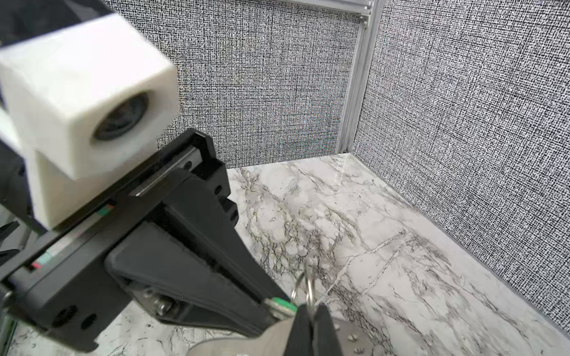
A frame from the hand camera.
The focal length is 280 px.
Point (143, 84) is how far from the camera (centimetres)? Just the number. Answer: 8.2
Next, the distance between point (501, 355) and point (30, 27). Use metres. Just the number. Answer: 0.552
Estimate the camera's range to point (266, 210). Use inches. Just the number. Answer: 23.6
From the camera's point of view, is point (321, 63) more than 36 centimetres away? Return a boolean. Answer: True
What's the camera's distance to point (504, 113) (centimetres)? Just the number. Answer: 47.4
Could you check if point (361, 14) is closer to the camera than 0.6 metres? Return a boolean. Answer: False
